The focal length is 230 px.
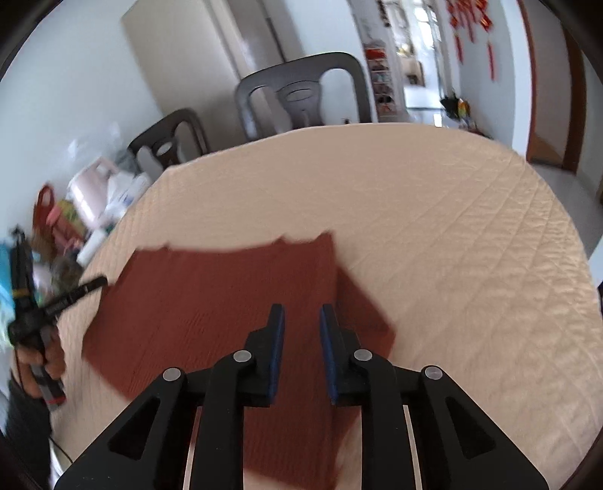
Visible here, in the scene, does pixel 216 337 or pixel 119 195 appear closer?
pixel 216 337

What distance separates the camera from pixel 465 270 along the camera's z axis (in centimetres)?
15.6

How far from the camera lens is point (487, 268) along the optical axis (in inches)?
5.85

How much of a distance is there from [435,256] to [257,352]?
0.544ft

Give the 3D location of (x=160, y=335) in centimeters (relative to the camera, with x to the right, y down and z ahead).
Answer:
(-13.7, 8.0, 19.0)

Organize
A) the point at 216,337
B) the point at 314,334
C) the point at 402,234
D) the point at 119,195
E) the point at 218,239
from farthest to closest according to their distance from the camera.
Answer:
the point at 119,195
the point at 218,239
the point at 402,234
the point at 216,337
the point at 314,334

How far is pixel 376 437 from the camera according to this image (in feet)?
0.141

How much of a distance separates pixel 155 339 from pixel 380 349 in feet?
0.670

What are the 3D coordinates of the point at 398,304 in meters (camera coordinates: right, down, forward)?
(0.074, 0.038, 0.160)

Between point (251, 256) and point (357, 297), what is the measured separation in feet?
0.372

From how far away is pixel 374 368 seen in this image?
0.226 ft

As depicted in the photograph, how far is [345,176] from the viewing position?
29.1 cm

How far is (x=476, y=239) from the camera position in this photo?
0.556 feet

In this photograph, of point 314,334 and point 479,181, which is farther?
point 479,181

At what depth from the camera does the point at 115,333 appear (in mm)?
208

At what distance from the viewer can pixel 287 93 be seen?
0.578m

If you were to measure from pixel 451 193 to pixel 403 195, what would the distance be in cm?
5.8

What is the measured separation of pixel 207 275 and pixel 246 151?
1.170ft

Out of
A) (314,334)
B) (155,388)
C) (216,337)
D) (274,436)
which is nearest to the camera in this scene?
(155,388)

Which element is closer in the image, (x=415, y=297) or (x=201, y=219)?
(x=415, y=297)

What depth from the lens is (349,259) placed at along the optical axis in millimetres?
202

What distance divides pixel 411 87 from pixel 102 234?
4867 mm

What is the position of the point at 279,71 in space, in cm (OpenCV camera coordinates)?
(-5.9, -53.3, 52.6)
